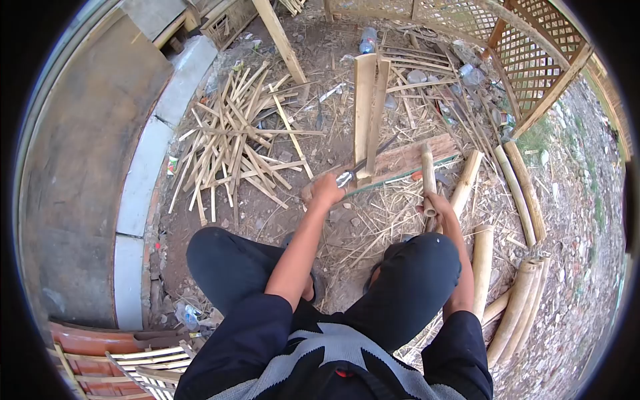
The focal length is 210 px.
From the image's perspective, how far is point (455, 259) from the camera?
0.850 ft

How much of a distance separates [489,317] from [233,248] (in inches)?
38.91

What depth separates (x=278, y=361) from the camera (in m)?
0.220

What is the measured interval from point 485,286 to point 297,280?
28.95 inches

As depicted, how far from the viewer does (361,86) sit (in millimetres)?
351

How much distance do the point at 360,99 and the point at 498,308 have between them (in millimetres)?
966

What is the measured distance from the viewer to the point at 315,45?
3.229 ft

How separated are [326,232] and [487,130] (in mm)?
1001

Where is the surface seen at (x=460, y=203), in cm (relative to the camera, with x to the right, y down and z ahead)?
(53.5, -1.1, 68.7)

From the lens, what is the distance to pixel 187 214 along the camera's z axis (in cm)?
80.7

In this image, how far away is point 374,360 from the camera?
0.241m

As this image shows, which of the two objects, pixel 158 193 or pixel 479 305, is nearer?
pixel 479 305

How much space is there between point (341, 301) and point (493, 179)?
88.1 centimetres

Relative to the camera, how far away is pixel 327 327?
0.411 m

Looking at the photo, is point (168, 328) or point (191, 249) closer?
point (191, 249)

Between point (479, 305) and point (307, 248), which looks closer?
point (307, 248)

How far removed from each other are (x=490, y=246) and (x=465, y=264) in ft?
1.398

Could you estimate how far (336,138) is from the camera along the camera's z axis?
855 millimetres

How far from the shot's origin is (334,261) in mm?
764

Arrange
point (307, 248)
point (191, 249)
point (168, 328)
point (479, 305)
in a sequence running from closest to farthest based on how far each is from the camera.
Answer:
point (191, 249), point (307, 248), point (479, 305), point (168, 328)

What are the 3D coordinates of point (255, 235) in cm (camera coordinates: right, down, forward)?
(-28.6, 12.0, 80.3)

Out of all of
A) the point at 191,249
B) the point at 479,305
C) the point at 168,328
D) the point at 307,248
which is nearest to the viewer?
the point at 191,249

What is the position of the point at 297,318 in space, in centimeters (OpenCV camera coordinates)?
(-7.3, 29.4, 48.0)
